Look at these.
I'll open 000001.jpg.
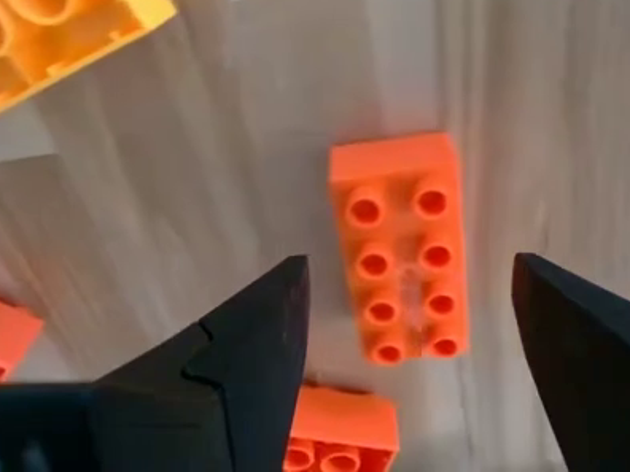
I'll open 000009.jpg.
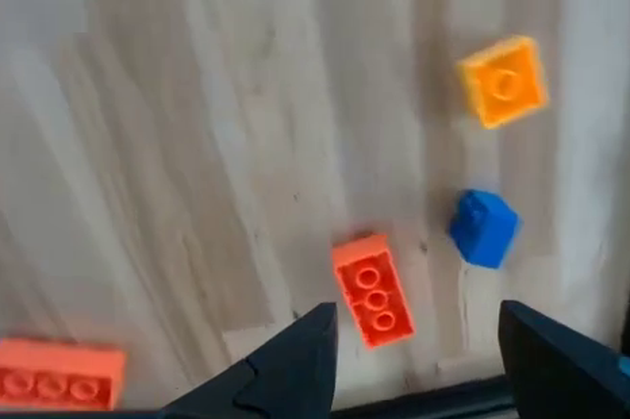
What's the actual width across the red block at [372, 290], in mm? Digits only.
33
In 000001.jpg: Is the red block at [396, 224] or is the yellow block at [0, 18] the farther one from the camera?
red block
